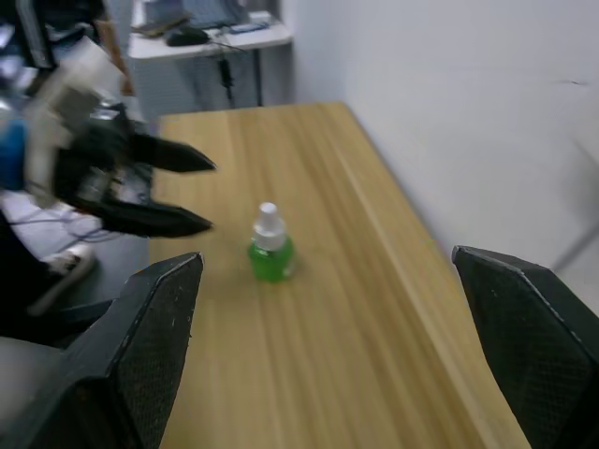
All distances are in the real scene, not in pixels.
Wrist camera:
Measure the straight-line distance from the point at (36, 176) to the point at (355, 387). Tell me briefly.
roughly 268 mm
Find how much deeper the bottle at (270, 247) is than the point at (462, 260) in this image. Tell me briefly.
Roughly 222 mm farther from the camera.
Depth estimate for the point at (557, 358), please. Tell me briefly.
Estimated at 64 mm.
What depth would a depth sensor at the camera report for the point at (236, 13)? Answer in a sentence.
That's 992 mm.
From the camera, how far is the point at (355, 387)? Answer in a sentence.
It's about 279 mm away.
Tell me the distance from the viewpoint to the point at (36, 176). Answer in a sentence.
It's roughly 232 mm from the lens.
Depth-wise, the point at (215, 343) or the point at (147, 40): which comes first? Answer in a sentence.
The point at (215, 343) is the nearer one.
